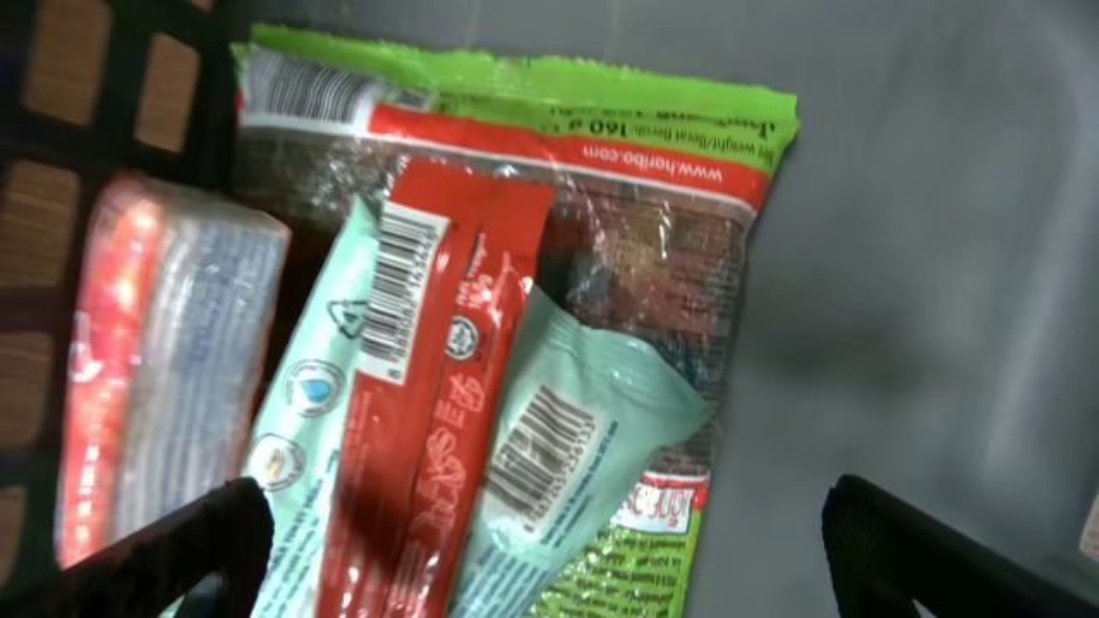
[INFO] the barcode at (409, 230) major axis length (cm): 3.3
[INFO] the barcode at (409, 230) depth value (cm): 10.6
